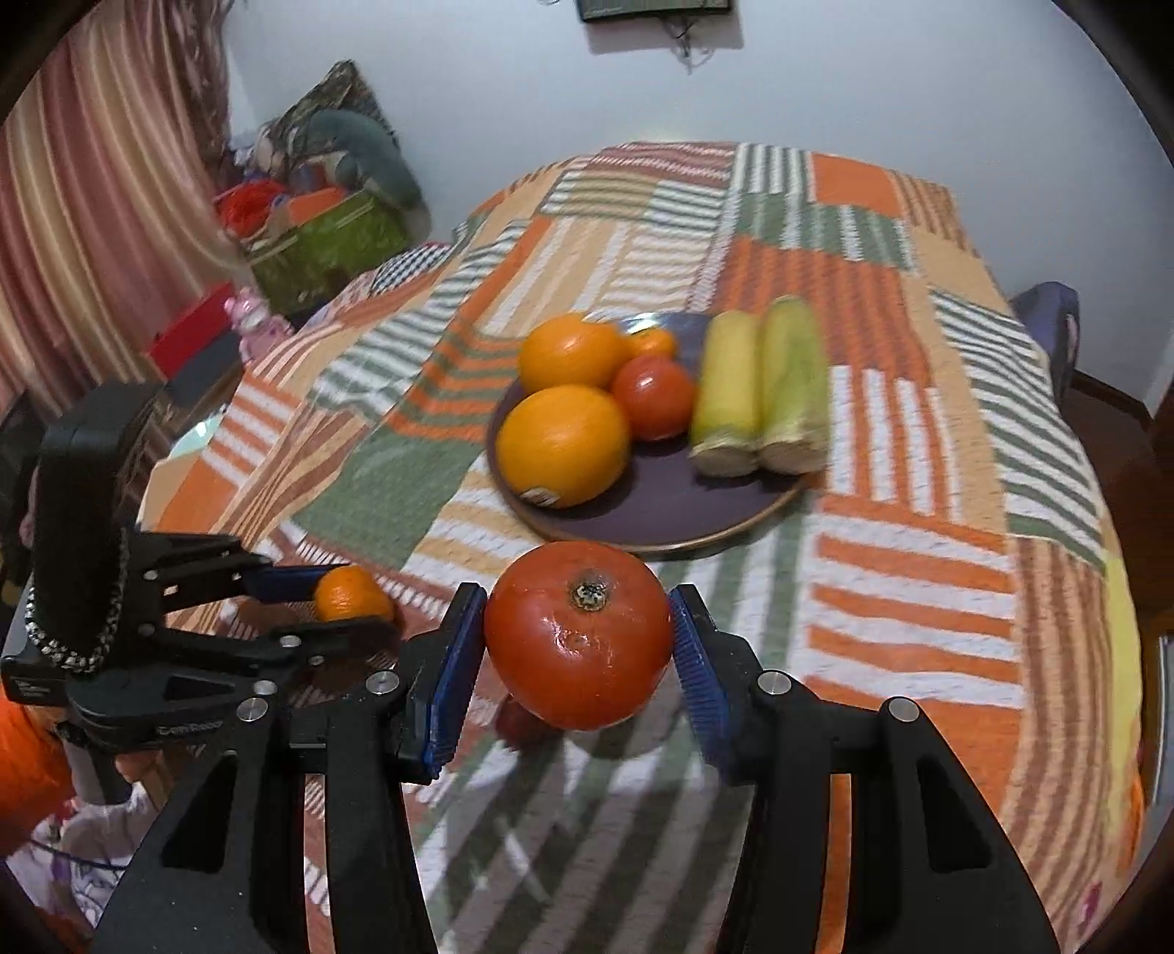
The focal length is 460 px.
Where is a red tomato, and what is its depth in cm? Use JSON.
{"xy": [654, 392], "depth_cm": 22.1}
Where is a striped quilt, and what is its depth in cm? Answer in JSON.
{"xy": [952, 571], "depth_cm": 15.4}
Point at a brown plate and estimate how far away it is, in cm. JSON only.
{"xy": [662, 508], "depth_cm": 21.3}
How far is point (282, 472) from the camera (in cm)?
29.2
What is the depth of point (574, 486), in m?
0.20
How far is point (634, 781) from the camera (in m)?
0.13
